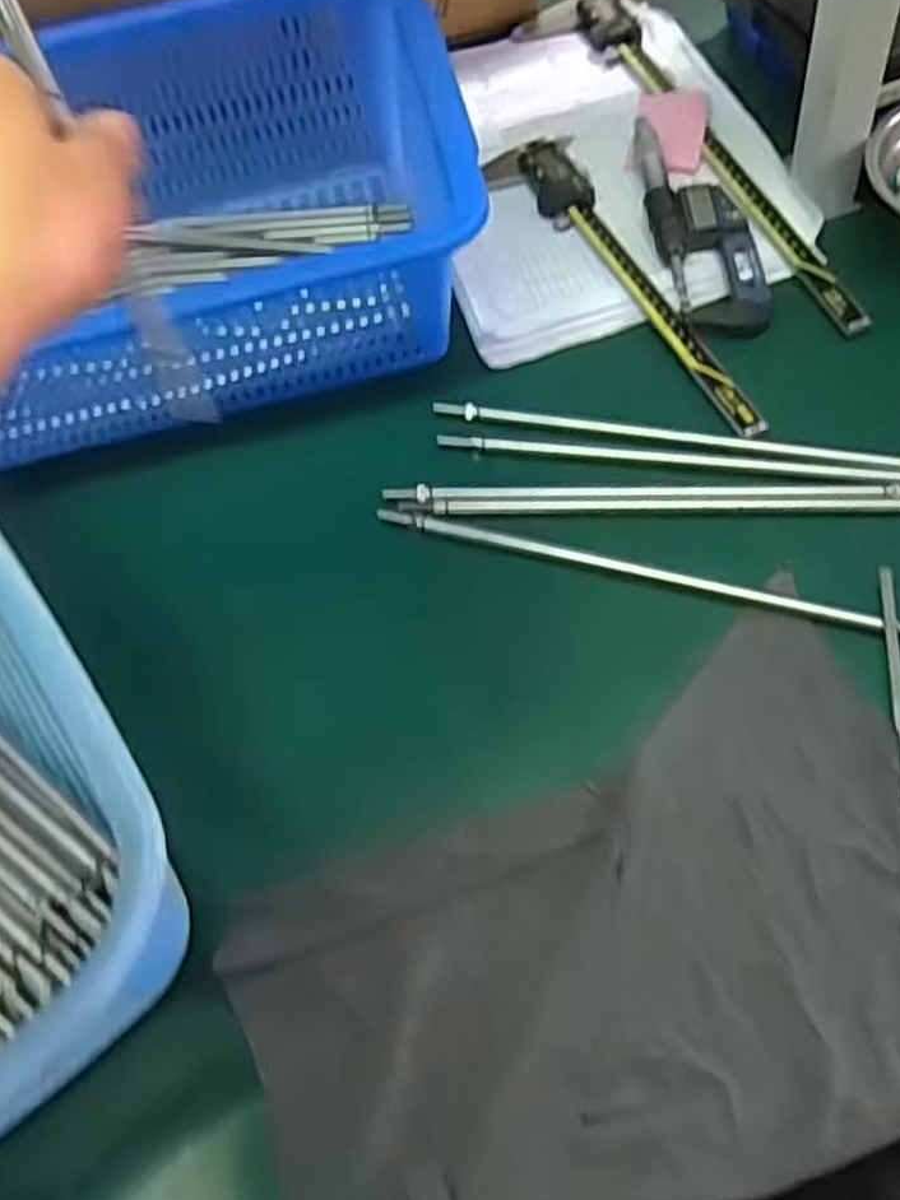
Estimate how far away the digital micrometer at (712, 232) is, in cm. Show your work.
Opposite edges: (646, 118), (727, 336)
Physical span ~ 13.7 cm
Span in pixels = sqrt((727 - 646)**2 + (336 - 118)**2) = 233 px
Focal length ~ 900 px
Distance = focal length * physical span / span in pixels = 900 * 13.7 / 233 = 52.9 cm
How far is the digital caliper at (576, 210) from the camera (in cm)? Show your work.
Opposite edges: (496, 156), (767, 427)
Physical span ~ 22.6 cm
Span in pixels = sqrt((767 - 496)**2 + (427 - 156)**2) = 383 px
Distance = focal length * physical span / span in pixels = 900 * 22.6 / 383 = 53.1 cm
